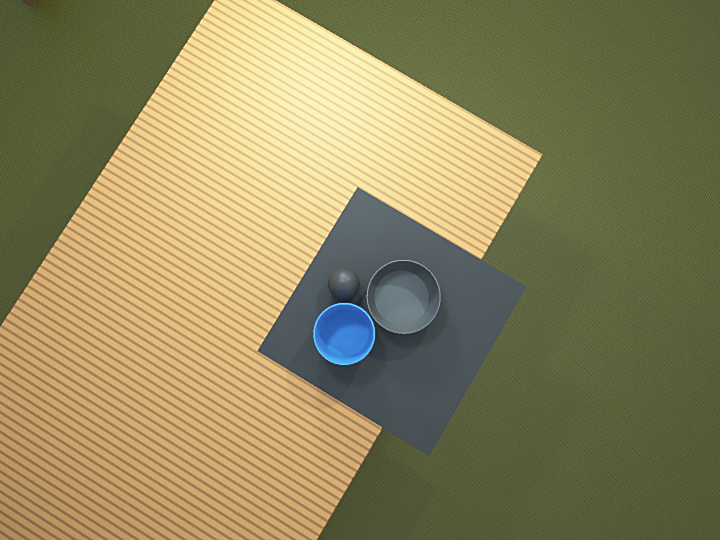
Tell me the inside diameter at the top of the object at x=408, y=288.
~0.153 m
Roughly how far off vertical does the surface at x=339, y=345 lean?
~90 degrees
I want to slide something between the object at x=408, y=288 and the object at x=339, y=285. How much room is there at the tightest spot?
~0.019 m
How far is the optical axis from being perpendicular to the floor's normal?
~85 degrees
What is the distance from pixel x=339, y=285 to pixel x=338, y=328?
~0.112 m
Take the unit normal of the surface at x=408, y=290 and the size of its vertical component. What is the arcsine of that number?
~90 degrees
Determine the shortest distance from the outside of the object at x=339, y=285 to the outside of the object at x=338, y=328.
~0.011 m
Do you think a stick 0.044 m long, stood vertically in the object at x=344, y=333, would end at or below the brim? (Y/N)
Y
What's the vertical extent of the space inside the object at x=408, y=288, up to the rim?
~0.061 m
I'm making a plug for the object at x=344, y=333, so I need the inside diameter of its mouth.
~0.121 m
